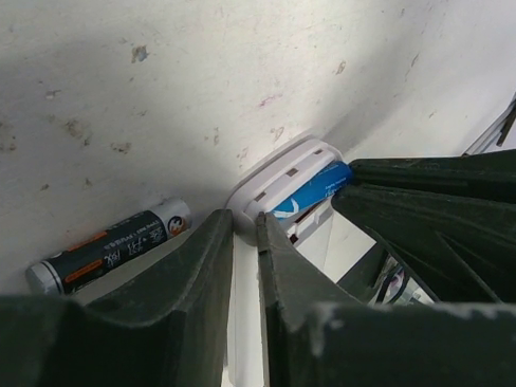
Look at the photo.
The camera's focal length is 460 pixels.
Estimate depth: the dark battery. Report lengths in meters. 0.110 m
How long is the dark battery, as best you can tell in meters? 0.045 m
